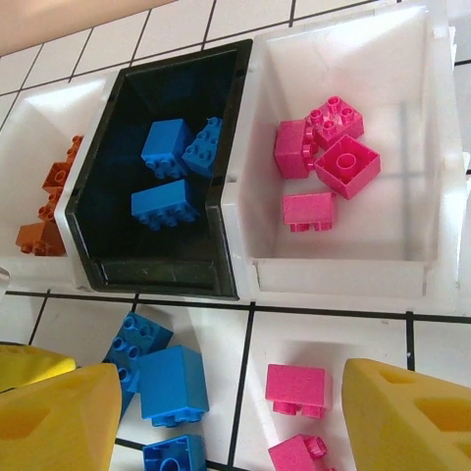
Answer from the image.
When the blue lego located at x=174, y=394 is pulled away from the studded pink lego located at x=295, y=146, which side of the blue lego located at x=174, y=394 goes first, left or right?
left
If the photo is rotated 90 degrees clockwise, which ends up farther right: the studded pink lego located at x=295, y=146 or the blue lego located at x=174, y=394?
the studded pink lego
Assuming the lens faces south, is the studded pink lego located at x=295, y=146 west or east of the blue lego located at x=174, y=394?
west
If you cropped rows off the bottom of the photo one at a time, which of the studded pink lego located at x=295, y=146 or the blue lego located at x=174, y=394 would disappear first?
the blue lego
